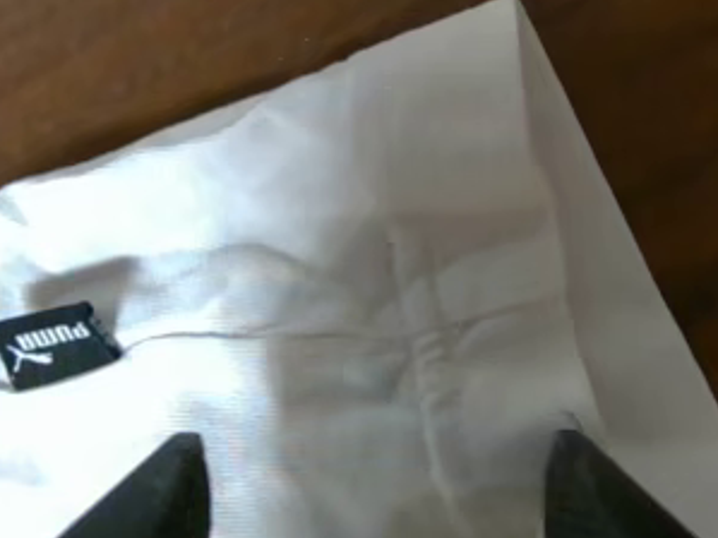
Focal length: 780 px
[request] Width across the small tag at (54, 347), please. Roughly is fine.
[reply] 1cm
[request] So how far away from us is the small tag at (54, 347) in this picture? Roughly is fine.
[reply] 11cm
